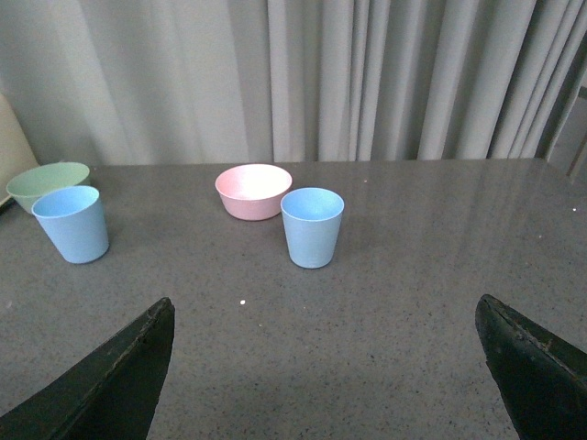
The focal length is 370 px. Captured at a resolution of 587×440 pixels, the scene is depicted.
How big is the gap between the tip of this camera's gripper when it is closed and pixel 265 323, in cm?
30.5

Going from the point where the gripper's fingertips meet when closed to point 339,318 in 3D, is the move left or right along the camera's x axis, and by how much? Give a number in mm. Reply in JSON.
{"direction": "right", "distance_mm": 42}

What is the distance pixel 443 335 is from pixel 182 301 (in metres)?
0.29

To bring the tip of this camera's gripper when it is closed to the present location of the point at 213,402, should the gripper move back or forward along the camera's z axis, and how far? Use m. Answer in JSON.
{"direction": "forward", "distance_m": 0.216}

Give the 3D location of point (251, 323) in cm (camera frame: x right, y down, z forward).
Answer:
(-4.5, 10.6, 39.1)

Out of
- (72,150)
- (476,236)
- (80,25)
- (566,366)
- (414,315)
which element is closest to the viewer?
(566,366)

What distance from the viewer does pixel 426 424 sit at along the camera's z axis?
299 mm

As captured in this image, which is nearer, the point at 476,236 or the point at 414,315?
the point at 414,315

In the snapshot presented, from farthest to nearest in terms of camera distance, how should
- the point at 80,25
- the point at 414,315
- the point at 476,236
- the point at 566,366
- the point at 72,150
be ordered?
the point at 72,150 → the point at 80,25 → the point at 476,236 → the point at 414,315 → the point at 566,366

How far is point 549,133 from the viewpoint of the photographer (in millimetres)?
727

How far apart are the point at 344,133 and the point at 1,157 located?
0.59 meters

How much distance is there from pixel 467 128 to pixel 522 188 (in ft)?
0.52

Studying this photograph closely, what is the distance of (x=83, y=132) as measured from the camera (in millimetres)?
712

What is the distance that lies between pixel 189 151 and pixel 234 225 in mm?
275

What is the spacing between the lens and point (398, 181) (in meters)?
0.68

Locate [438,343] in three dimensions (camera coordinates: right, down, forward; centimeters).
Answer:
(14.7, 12.1, 36.8)

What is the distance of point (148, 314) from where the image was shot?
88mm

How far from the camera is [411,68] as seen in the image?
649mm

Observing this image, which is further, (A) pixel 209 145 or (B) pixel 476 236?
(A) pixel 209 145

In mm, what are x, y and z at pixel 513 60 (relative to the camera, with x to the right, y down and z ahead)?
(373, -279, 614)

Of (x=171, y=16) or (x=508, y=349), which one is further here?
(x=171, y=16)

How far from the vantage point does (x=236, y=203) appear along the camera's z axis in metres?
0.54

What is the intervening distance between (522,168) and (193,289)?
0.67 meters

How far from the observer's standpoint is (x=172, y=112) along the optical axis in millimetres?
697

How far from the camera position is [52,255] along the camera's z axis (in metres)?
0.49

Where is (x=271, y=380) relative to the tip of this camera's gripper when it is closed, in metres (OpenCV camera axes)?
(-0.029, 0.121, 0.234)

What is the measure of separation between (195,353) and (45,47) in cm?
60.1
